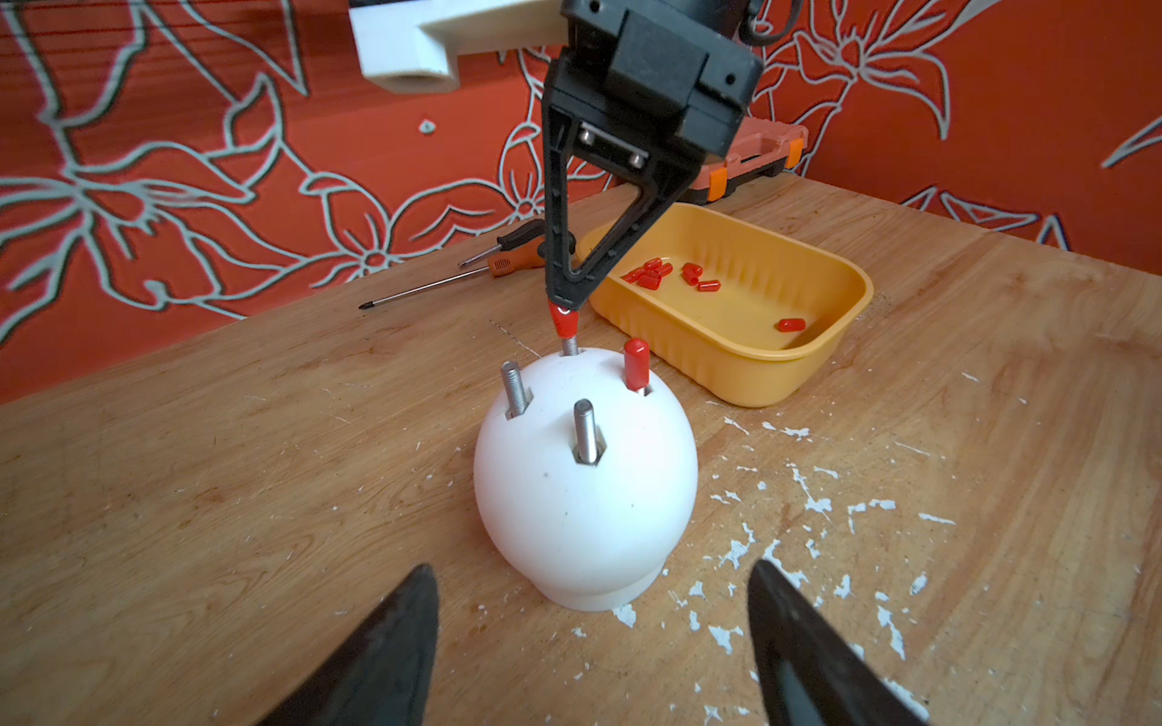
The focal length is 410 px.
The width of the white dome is 0.111 meters.
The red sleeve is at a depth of 0.190 meters.
